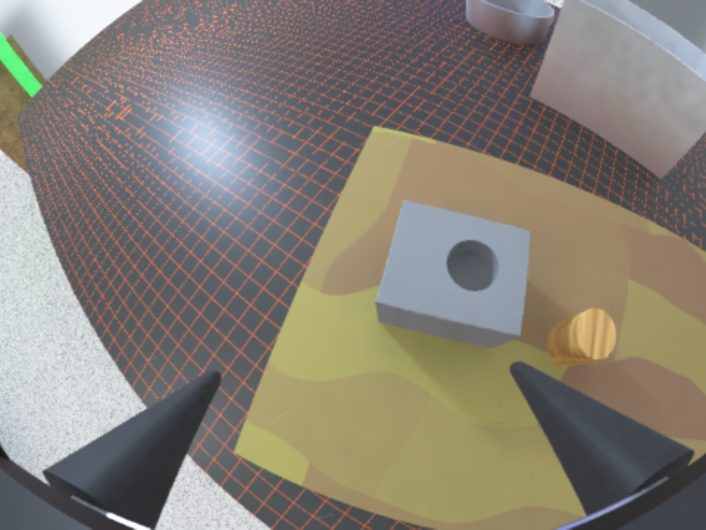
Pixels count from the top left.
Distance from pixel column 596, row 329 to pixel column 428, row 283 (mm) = 96 mm
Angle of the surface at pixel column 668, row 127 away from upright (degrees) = 0°
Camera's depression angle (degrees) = 68°
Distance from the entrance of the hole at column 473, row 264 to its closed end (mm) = 18 mm
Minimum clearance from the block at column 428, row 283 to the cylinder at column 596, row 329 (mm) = 35 mm
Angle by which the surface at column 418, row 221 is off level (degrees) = 0°
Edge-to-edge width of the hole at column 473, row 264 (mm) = 26 mm
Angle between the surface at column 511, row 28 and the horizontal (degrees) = 86°
